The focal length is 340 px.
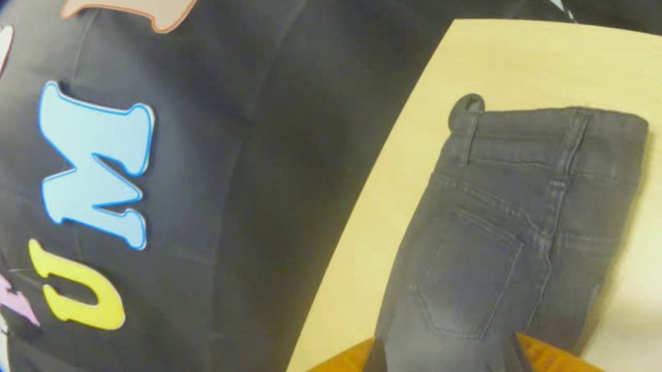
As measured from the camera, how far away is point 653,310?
0.400 ft

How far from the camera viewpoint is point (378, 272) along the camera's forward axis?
1.519 ft

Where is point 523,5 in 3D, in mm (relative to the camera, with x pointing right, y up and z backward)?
(391, 487, -557)

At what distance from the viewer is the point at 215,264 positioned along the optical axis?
698 millimetres

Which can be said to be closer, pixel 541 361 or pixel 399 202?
pixel 541 361

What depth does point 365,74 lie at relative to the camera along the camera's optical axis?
2.008ft

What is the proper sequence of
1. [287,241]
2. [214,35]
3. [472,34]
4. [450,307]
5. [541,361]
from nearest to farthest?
[541,361]
[450,307]
[472,34]
[214,35]
[287,241]

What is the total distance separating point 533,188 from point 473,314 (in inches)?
5.55

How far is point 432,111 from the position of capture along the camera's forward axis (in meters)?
0.46

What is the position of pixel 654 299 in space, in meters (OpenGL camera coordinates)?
(0.202, -0.086, -0.124)

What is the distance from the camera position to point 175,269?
68.5cm

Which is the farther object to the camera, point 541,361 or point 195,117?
point 195,117

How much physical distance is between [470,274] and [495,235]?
5.0 cm

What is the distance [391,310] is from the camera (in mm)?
372

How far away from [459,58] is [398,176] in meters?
0.23

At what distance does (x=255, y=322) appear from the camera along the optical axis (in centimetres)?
80.0

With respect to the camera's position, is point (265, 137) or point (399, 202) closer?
point (399, 202)

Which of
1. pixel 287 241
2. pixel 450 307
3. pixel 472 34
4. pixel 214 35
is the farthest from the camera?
pixel 287 241

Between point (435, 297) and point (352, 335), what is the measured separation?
0.25 metres

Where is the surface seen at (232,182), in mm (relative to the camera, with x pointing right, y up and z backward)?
(-196, 10, -632)

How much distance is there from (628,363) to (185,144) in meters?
0.70

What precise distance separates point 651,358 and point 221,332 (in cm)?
91.9

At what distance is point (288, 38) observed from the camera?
55.3 cm
